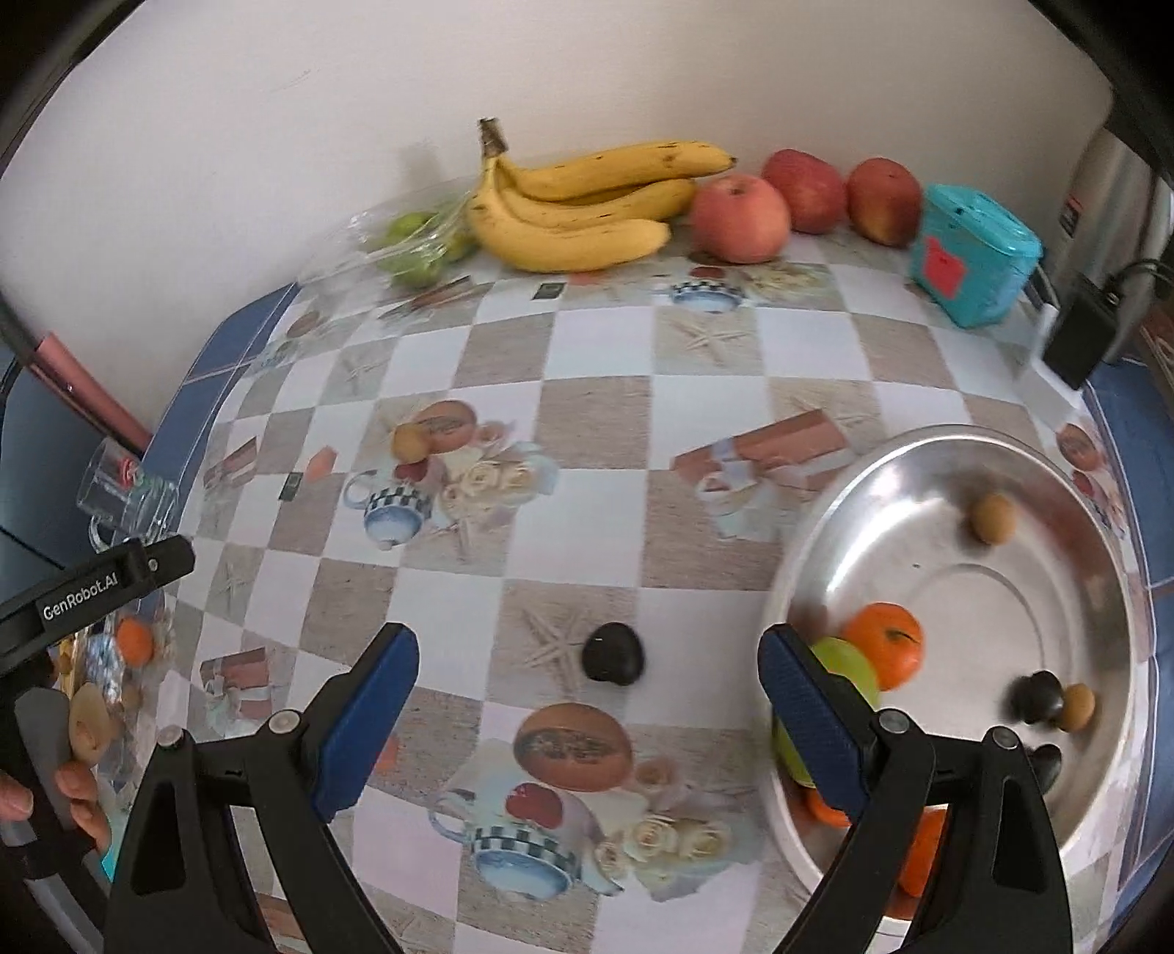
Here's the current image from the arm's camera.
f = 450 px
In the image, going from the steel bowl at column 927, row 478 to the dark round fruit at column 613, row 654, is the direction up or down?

down

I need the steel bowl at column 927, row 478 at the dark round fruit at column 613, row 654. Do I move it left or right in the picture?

left

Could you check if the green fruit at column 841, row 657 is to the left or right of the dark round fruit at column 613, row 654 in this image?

right

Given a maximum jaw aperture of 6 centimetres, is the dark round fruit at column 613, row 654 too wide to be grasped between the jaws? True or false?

false

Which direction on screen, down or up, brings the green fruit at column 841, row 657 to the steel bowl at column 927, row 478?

up

